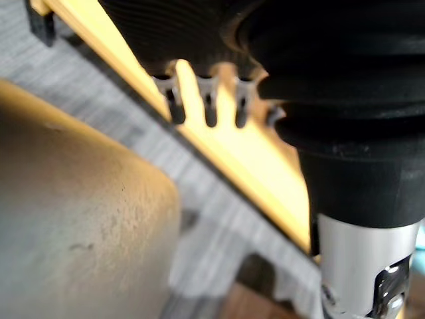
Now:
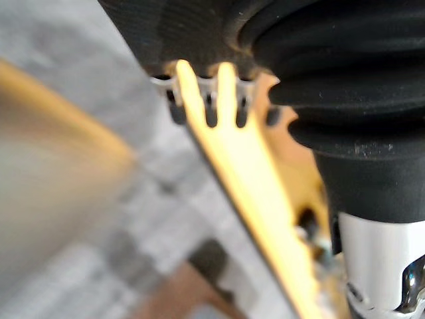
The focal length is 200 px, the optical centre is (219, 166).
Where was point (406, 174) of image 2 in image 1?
on the gripper
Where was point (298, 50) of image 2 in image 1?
on the gripper
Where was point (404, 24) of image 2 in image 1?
on the gripper
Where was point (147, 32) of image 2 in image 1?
on the gripper
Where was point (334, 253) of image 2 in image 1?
on the gripper
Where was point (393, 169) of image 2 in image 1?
on the gripper
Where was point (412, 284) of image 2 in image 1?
on the gripper
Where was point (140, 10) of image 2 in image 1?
on the gripper
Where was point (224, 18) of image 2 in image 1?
on the gripper
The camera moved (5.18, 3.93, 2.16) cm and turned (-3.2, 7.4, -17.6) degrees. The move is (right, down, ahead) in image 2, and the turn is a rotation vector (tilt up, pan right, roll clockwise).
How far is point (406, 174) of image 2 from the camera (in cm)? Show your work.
Same point in image 1: it moves with the camera, so can't triangulate
Estimated depth ~ 6.0 cm
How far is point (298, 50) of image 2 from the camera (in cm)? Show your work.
Same point in image 1: it moves with the camera, so can't triangulate
Estimated depth ~ 5.6 cm
